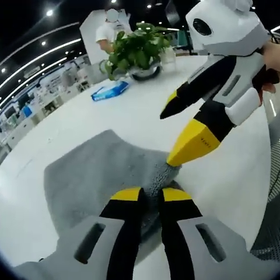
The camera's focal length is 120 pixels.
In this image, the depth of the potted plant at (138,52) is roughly 432 millimetres.
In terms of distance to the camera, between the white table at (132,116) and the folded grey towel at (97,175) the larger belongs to the white table.
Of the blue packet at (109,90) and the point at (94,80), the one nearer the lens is the blue packet at (109,90).
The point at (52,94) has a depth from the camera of 2405 millimetres.
